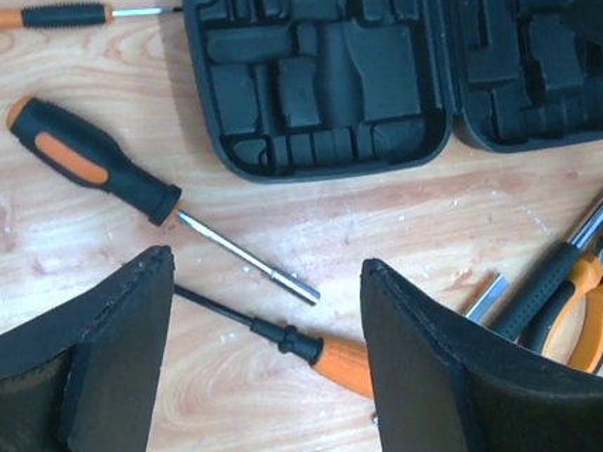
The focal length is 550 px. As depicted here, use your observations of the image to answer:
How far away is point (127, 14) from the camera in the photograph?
299 mm

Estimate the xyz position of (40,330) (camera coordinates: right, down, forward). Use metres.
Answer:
(-0.042, 0.017, 0.087)

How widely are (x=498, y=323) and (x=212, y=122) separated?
226 mm

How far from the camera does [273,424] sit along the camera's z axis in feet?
1.107

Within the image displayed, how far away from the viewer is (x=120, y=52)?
0.300 m

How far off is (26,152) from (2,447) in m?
0.268

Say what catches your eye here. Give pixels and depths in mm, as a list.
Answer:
- case (322, 38): 310 mm
- black-orange screwdriver (97, 163): 273 mm
- orange-handled screwdriver (336, 358): 324 mm
- thin screwdriver (21, 16): 273 mm

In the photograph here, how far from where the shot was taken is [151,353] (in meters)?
0.123

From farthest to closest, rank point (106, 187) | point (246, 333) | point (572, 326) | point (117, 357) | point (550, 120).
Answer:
point (572, 326), point (550, 120), point (246, 333), point (106, 187), point (117, 357)

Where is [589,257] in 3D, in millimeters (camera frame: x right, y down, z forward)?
(193, 21, 380)

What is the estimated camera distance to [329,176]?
0.309m

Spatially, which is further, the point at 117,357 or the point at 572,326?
the point at 572,326

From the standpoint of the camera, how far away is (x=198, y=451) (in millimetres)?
325

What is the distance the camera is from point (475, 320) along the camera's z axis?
1.201 feet

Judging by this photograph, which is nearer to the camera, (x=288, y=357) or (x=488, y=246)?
(x=288, y=357)

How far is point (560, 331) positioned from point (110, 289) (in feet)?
1.186

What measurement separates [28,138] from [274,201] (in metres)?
0.140

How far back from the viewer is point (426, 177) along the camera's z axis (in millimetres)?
358
